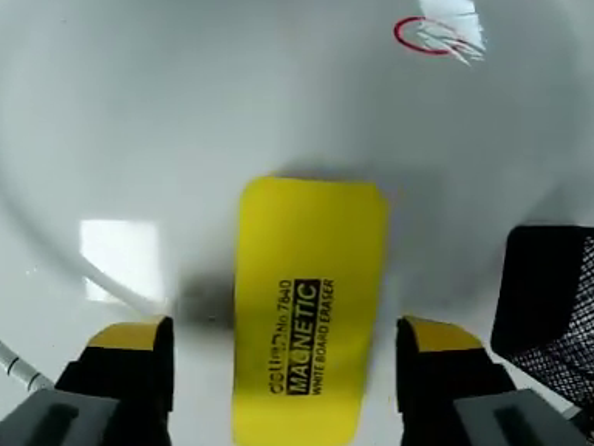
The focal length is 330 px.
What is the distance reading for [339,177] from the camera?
13.0 cm

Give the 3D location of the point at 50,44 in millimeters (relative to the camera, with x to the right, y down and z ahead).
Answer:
(-121, -83, 107)

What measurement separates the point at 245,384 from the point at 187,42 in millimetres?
138

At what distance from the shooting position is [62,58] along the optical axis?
0.358 feet

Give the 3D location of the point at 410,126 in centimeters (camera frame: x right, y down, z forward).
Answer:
(5.0, -4.1, 13.2)

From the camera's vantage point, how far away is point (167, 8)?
0.114 m

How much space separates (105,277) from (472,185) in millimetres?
170

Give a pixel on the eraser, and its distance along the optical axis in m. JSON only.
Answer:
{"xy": [308, 267], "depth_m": 0.106}

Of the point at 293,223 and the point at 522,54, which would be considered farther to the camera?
the point at 522,54

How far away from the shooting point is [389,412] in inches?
5.65

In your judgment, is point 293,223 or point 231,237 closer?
point 293,223

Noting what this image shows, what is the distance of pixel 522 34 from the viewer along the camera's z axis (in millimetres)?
137

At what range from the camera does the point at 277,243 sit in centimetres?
10.4

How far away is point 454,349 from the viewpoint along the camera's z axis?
0.270 feet

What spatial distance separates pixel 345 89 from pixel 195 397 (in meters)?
0.153

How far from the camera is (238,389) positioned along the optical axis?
4.22 inches

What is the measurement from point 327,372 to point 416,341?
3.8cm
